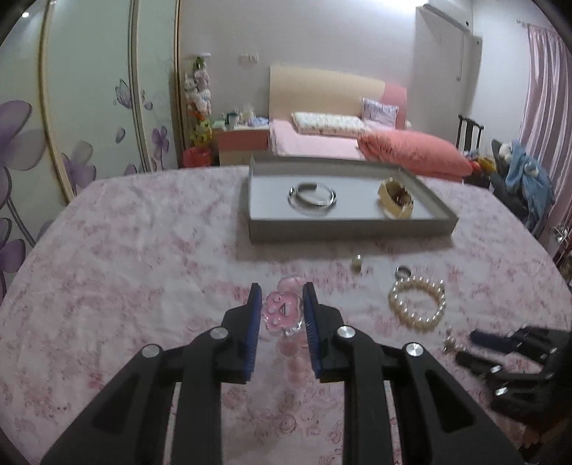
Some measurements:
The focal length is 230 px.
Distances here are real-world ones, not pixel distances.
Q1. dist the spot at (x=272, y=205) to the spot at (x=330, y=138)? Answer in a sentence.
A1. The Euclidean distance from the spot at (x=272, y=205) to the spot at (x=330, y=138) measures 1.54 metres.

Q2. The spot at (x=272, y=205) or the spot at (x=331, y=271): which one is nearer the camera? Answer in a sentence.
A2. Weighing the spot at (x=272, y=205) against the spot at (x=331, y=271) for camera distance, the nearer is the spot at (x=331, y=271).

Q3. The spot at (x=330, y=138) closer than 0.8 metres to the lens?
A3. no

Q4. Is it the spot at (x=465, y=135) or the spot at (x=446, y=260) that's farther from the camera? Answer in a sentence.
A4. From the camera's viewpoint, the farther of the spot at (x=465, y=135) and the spot at (x=446, y=260) is the spot at (x=465, y=135).

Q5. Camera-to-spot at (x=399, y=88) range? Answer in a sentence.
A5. The spot at (x=399, y=88) appears at a camera distance of 1.83 metres.

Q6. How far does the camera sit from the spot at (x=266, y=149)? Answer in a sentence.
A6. Measured from the camera, the spot at (x=266, y=149) is 1.87 metres away.

